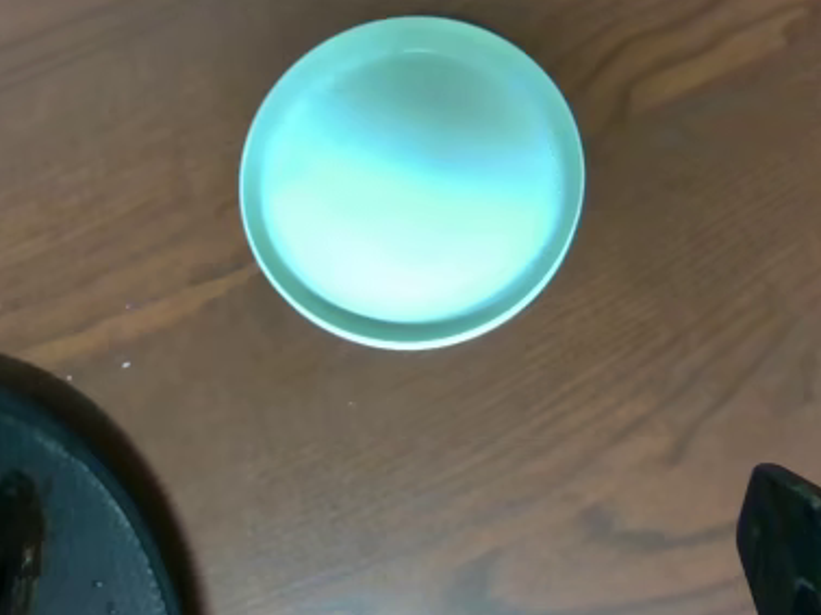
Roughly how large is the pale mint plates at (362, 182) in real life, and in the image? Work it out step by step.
Physical span ≈ 19.0 cm
Edges: (240, 182), (585, 182)
Span in pixels = 585 - 240 = 345 px
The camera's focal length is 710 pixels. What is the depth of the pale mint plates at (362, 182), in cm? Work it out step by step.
Depth = focal length · physical span / span in pixels = 710 · 19.0 / 345 = 39.1 cm
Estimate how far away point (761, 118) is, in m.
0.397
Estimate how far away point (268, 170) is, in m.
0.403
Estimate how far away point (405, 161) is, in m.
0.402
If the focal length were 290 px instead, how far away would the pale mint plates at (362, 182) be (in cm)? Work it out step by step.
Depth = focal length · physical span / span in pixels = 290 · 19.0 / 345 = 16.0 cm
